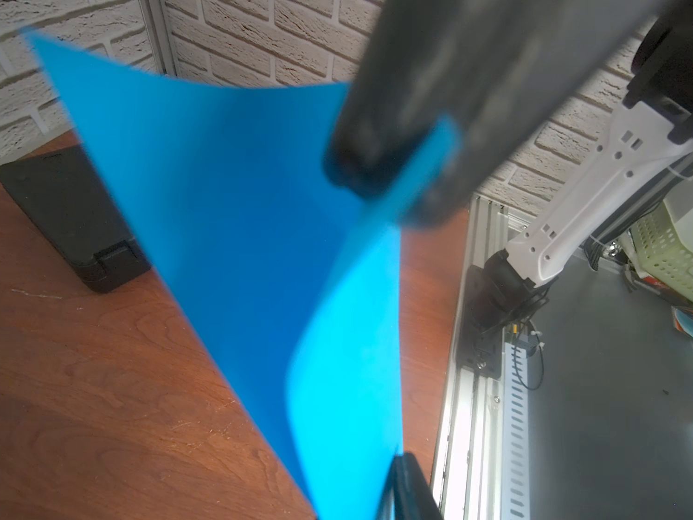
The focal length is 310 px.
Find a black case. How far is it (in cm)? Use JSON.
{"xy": [67, 212], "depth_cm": 37.2}
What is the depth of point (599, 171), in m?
0.32
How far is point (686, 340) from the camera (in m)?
0.66
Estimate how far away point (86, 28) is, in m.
0.52
